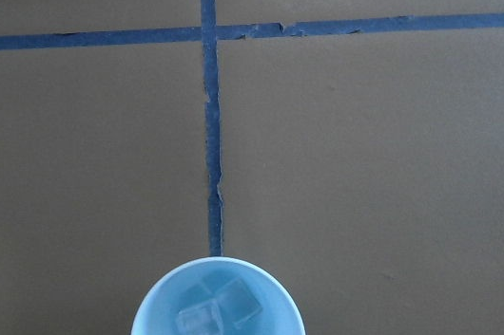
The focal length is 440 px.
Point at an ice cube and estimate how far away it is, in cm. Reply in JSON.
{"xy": [199, 321], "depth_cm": 26.3}
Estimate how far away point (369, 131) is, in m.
0.285
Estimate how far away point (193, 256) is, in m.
0.280
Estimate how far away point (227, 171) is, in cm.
28.5
